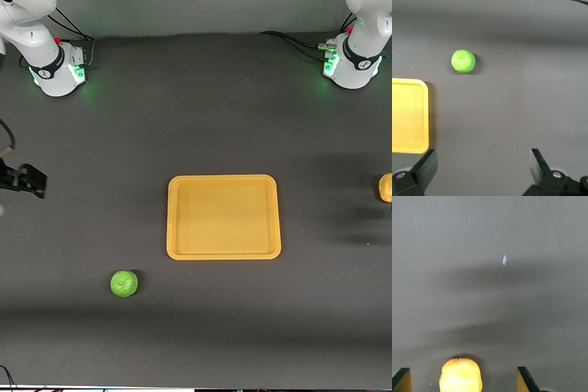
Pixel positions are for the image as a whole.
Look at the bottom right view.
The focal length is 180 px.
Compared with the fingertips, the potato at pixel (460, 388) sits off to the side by 1 cm left.
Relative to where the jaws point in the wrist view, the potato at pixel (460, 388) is 5 cm down.
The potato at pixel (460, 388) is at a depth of 24 cm.
